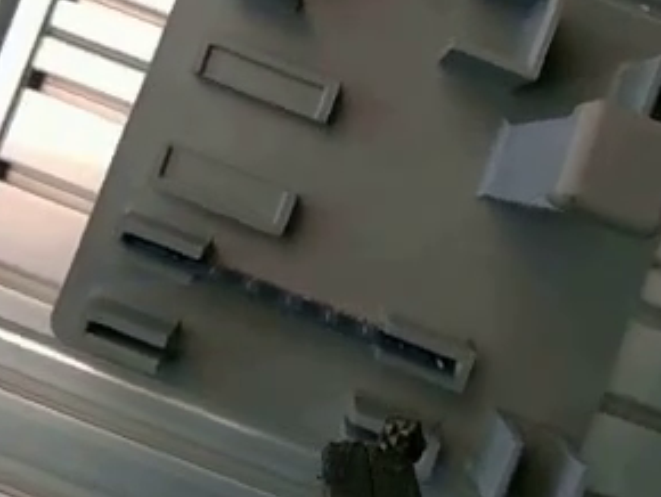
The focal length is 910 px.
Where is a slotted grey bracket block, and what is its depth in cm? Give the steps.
Location: (609, 165)
Edges: (574, 211), (600, 100)
Size in the image = √((600 − 574)² + (211 − 100)²) = 114 px
Real size ≈ 2.9 cm
Depth = focal length × real size / size in the image = 910 × 2.9 / 114 = 23.1 cm
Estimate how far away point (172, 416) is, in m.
0.367
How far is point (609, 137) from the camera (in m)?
0.226
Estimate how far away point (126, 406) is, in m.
0.368
